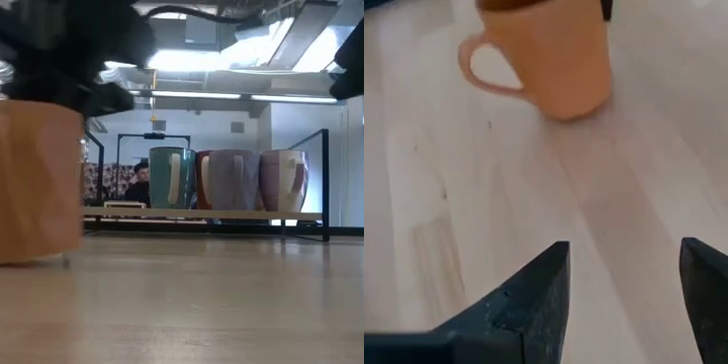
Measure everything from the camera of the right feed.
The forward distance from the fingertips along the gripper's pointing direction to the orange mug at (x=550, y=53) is 7 inches.
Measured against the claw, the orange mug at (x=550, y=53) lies left.
